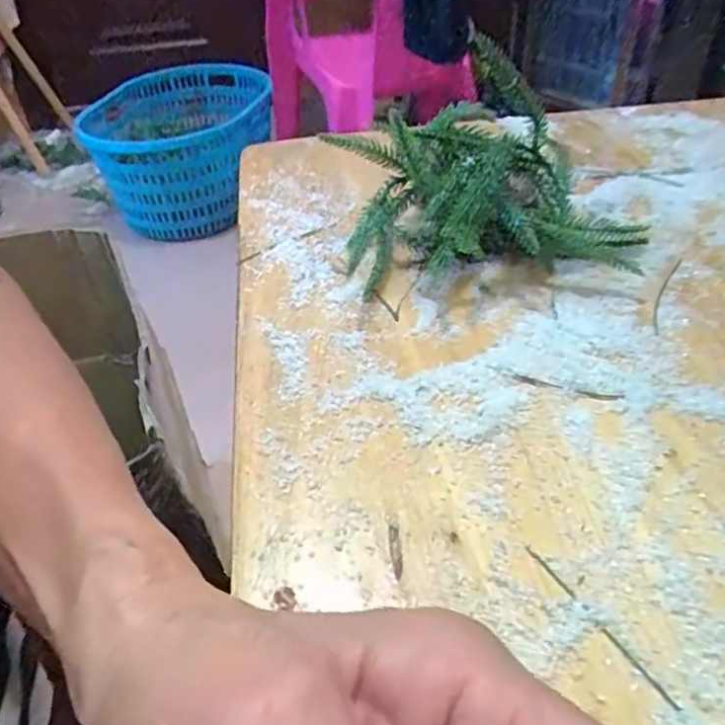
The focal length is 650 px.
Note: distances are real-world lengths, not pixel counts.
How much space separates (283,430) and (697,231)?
0.268m

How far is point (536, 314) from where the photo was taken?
1.064 feet

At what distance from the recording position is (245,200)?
444mm

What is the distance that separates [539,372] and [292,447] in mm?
116

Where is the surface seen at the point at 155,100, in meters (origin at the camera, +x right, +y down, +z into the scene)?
(-0.694, -0.880, 2.174)

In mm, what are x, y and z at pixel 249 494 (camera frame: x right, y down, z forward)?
(-45, 52, 255)

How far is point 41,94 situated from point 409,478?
2.608 metres

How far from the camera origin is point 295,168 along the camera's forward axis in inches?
18.55

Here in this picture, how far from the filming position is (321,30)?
1598 mm

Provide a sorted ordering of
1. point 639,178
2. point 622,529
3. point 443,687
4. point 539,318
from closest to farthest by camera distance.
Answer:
point 443,687 → point 622,529 → point 539,318 → point 639,178

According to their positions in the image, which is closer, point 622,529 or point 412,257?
point 622,529

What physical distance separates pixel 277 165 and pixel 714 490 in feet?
1.179

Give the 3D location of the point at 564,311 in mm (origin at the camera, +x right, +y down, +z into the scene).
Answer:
(102, -26, 326)

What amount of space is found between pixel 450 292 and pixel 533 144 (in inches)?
3.61

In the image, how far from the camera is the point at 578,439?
0.865 ft

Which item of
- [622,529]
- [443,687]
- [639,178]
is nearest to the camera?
[443,687]

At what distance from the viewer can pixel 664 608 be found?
210mm

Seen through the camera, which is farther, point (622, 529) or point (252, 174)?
point (252, 174)

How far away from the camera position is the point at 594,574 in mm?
220

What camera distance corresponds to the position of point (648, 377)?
11.27 inches

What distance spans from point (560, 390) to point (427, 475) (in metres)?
0.075

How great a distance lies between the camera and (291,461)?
26.5cm

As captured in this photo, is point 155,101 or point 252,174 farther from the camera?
point 155,101
